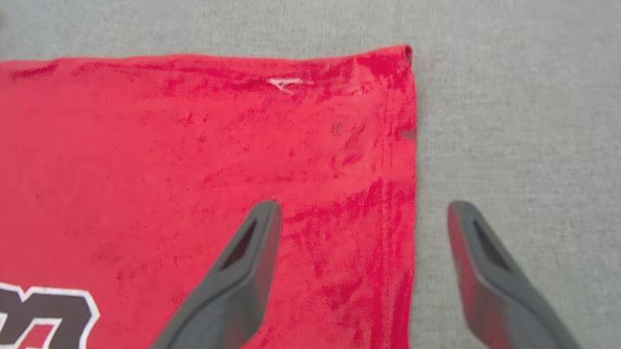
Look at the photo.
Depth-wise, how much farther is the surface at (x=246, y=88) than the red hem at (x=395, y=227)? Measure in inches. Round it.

Around 2 in.

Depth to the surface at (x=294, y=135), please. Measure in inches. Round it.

Around 9 in.

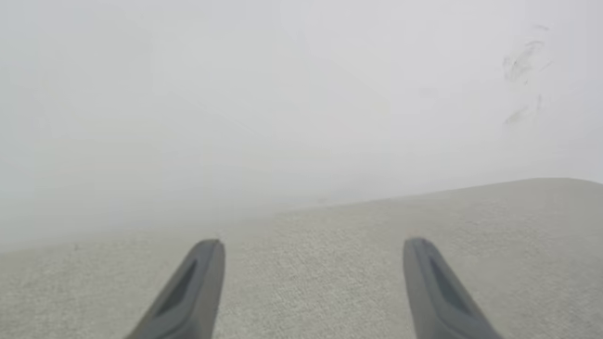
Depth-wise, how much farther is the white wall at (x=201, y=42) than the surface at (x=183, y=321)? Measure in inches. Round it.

Around 17 in.

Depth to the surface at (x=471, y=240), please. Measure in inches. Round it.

Around 15 in.

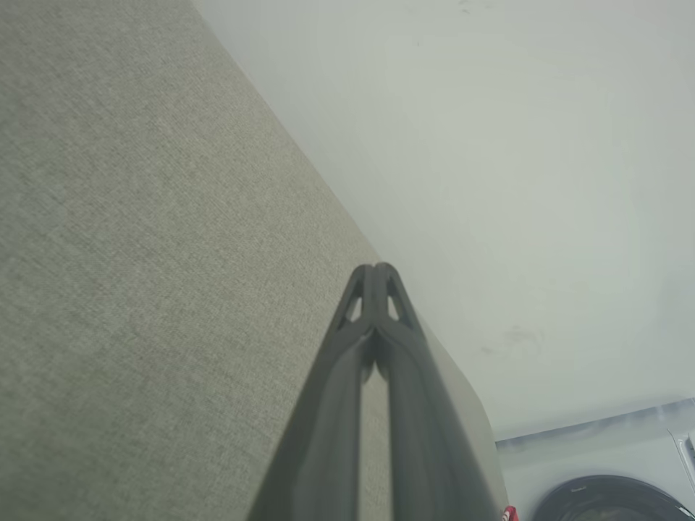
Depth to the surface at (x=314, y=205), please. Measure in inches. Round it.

Around 14 in.

